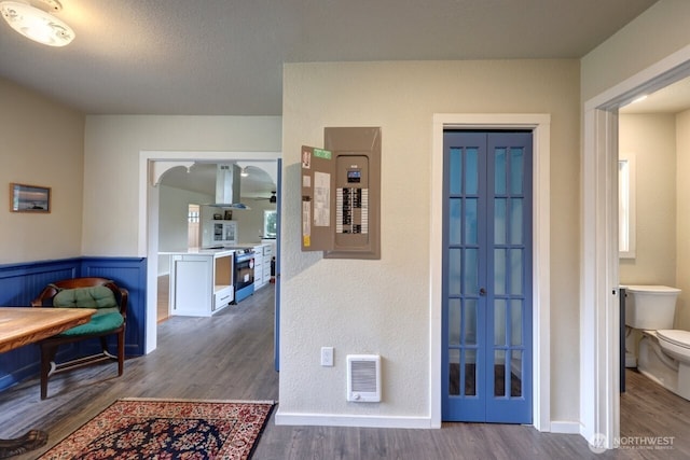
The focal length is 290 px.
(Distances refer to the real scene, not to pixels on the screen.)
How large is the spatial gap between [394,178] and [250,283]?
4757 millimetres

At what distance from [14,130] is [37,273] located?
1231 mm

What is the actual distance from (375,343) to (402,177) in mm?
1153

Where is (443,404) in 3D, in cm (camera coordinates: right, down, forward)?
(69, 122, 204)

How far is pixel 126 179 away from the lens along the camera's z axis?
3.05 metres

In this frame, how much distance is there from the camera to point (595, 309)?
183 centimetres

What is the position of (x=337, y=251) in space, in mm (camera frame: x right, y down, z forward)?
(-48, 149, 2020)

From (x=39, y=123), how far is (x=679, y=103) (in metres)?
5.72

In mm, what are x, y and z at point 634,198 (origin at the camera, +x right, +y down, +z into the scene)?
(2795, -302, 2822)

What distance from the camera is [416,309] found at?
200cm

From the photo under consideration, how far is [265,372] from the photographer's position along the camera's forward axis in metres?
2.75

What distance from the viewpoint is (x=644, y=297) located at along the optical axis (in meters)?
2.61

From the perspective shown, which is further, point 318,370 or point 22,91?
point 22,91

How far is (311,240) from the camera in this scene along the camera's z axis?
6.23 ft

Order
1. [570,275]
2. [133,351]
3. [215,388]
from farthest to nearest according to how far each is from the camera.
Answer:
1. [133,351]
2. [215,388]
3. [570,275]

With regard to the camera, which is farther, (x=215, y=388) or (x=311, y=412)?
(x=215, y=388)

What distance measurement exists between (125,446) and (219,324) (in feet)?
7.72

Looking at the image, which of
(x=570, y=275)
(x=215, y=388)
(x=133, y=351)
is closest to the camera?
(x=570, y=275)

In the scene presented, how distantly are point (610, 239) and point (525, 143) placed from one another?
0.80 meters

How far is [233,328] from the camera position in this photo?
3953 millimetres

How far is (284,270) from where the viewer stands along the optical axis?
2.03m

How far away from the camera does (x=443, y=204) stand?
2037 millimetres

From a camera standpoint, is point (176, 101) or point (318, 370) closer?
point (318, 370)
